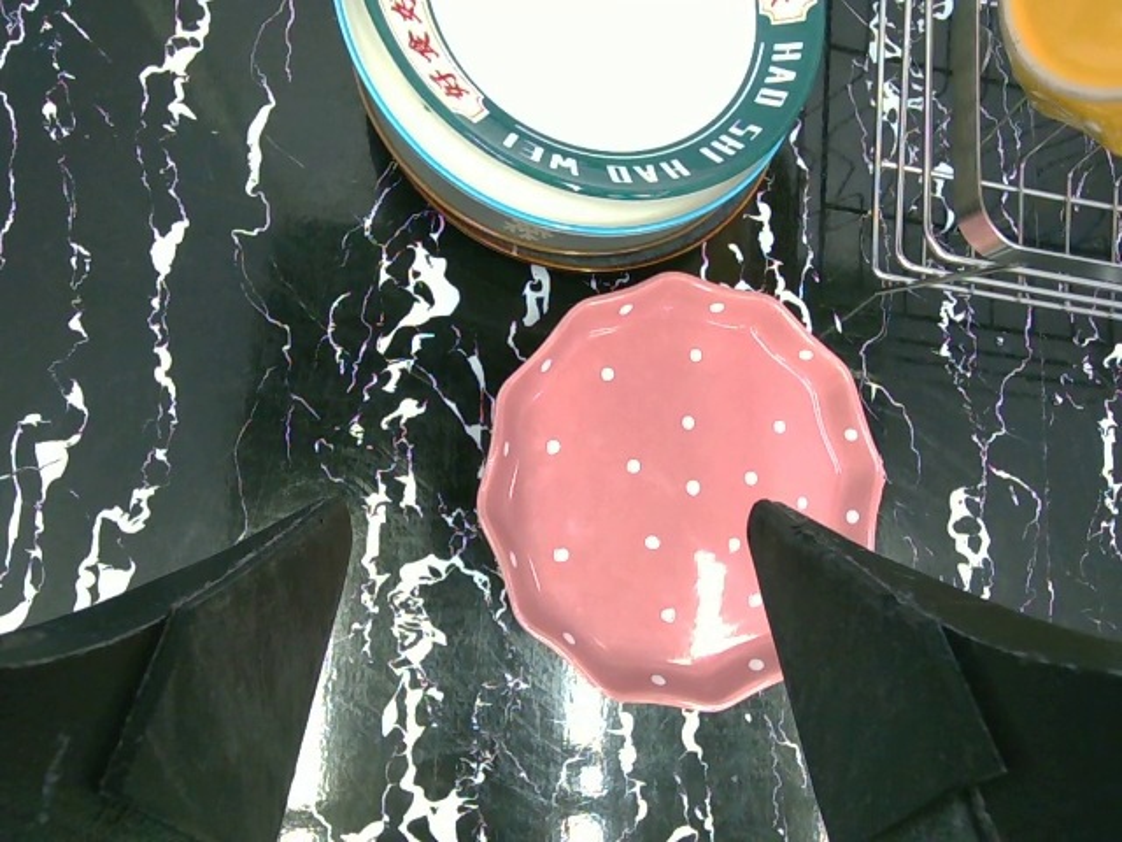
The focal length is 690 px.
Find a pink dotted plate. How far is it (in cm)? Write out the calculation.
Pixel: (679, 402)
Edges: (552, 645), (803, 330)
Apparent size = √((803 - 552)² + (645 - 330)²) = 403 px
True size ≈ 19.0 cm
Depth = focal length · true size / apparent size = 690 · 19.0 / 403 = 32.5 cm
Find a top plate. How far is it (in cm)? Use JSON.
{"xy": [605, 97], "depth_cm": 28.4}
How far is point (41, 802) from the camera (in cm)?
6.3
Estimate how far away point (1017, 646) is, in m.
0.071
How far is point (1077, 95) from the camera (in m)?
0.253
